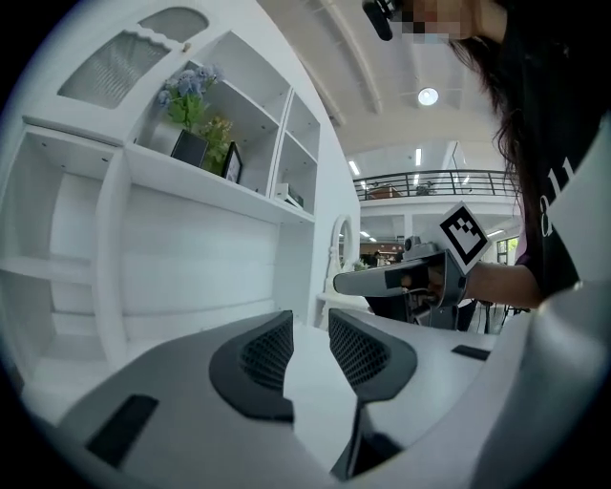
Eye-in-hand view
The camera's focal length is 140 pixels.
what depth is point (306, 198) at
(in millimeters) 724 millimeters.
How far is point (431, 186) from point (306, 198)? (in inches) 194.4 inches.
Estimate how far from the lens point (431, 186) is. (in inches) 136.3 inches.
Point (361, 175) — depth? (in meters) 5.814 meters.
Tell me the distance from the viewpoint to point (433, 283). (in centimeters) 13.0 centimeters.
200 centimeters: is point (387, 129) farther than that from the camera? Yes.
